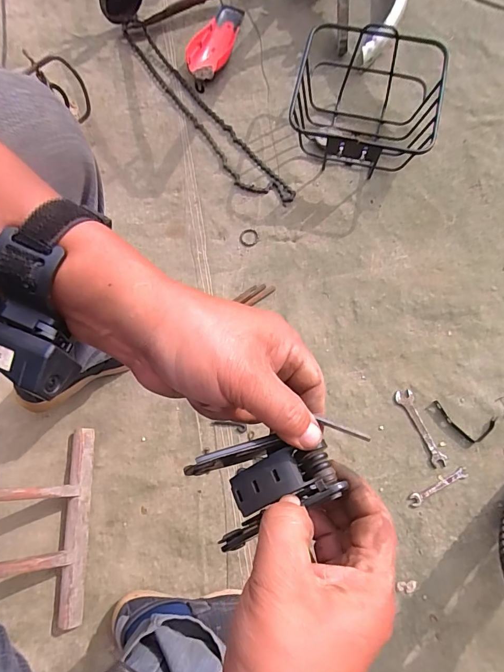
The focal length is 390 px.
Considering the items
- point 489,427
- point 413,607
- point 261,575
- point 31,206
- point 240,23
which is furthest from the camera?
point 240,23

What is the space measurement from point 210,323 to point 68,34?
1092 mm

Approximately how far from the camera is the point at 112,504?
669 mm

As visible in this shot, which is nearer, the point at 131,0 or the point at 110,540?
the point at 110,540

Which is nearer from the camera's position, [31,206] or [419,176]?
[31,206]

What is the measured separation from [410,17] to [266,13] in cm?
29.9

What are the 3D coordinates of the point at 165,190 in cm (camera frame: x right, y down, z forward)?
(-17.8, -29.1, 84.1)

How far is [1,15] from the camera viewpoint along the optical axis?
998mm

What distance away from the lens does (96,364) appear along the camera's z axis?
639mm

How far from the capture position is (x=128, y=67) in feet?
3.053

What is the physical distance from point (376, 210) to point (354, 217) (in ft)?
0.151

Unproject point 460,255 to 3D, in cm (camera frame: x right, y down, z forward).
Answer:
(40.2, -14.9, 77.1)

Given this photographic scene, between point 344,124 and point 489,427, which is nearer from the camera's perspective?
point 489,427

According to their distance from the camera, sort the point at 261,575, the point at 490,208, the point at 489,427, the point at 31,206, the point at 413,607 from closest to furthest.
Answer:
the point at 261,575 → the point at 31,206 → the point at 413,607 → the point at 489,427 → the point at 490,208

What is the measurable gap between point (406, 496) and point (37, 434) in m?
0.681

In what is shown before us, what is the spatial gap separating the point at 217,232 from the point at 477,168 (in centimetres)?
53.2

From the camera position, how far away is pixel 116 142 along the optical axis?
34.71 inches

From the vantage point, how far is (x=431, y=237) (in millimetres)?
787

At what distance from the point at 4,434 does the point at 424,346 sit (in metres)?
0.798

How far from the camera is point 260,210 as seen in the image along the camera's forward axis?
32.13 inches

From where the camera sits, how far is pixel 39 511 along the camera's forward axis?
66.4 centimetres

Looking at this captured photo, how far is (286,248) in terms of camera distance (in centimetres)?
79.4

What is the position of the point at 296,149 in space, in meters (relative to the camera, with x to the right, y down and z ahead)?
(0.090, -0.373, 0.845)
